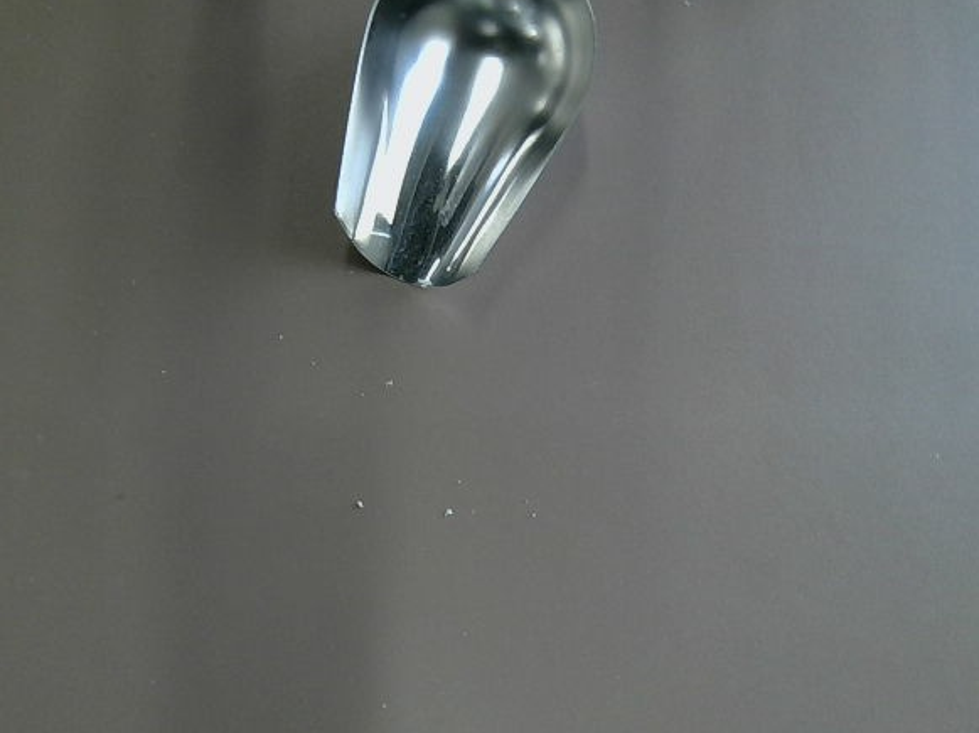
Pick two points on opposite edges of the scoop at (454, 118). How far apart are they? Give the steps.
True size ≈ 9.1 cm
Edges: (351, 98), (559, 139)
Size in the image = √((559 - 351)² + (139 - 98)²) = 212 px
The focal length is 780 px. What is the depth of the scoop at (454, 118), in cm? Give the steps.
Depth = focal length × true size / size in the image = 780 × 9.1 / 212 = 33.5 cm
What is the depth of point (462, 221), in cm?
34.3
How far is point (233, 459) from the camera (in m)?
0.349
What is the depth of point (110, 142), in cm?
36.1
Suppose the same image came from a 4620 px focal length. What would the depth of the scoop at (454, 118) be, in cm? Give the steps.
Depth = focal length × true size / size in the image = 4620 × 9.1 / 212 = 198.3 cm
